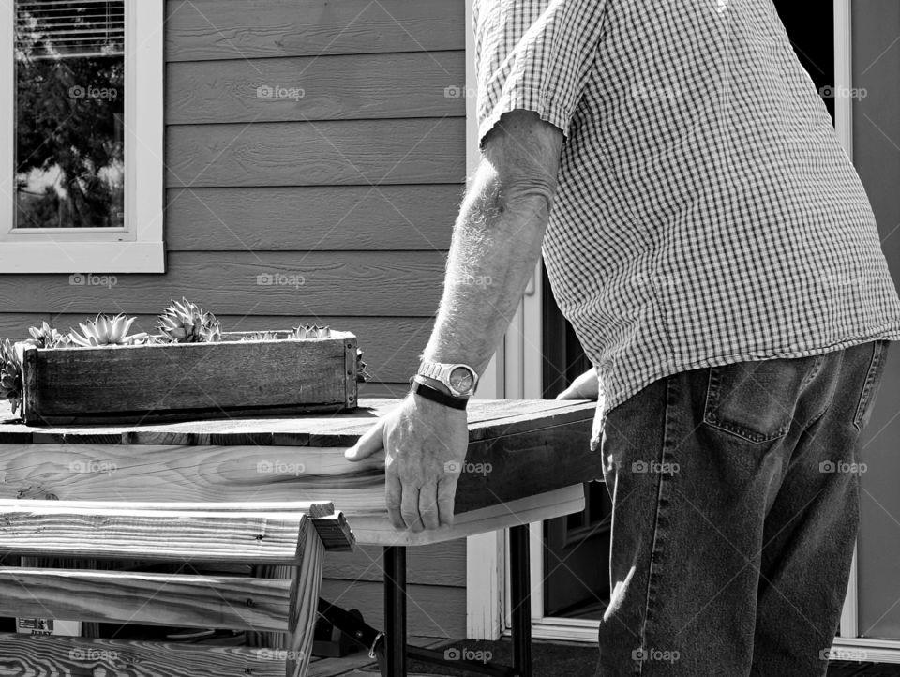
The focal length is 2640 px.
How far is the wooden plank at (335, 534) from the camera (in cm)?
313.5
